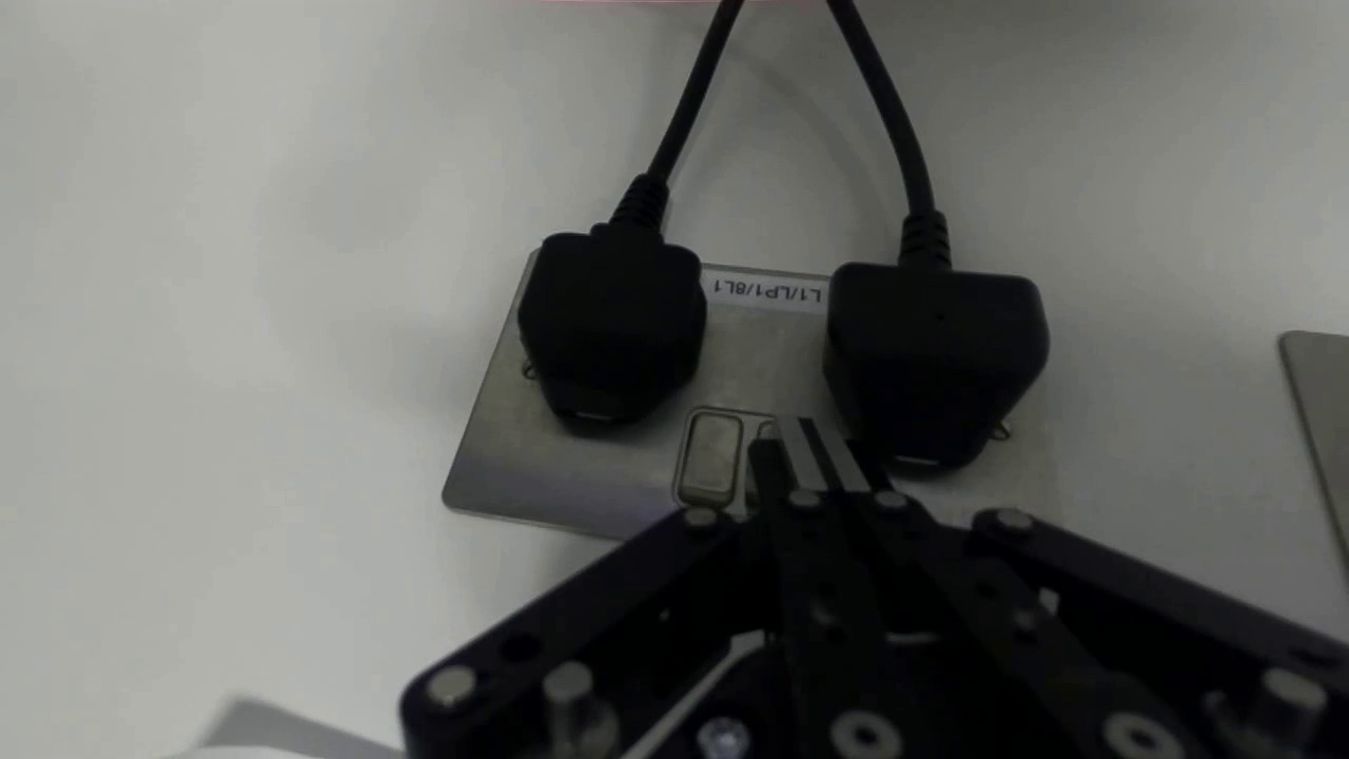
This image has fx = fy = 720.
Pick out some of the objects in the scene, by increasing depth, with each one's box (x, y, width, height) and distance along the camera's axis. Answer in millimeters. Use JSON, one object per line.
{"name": "black power plug", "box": [824, 212, 225, 256], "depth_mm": 162}
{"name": "black power plug", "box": [517, 175, 190, 248], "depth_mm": 178}

